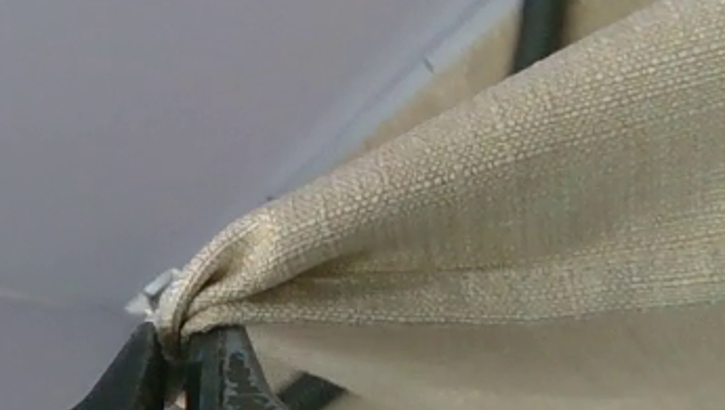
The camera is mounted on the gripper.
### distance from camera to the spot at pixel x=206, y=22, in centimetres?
47.8 cm

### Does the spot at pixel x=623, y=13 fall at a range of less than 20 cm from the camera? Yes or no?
No

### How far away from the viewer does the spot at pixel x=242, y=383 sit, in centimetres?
11.4 cm

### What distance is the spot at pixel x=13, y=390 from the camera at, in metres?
0.554 m

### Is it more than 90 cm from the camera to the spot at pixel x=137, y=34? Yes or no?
No

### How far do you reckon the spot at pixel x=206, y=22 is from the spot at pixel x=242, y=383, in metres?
0.390 m

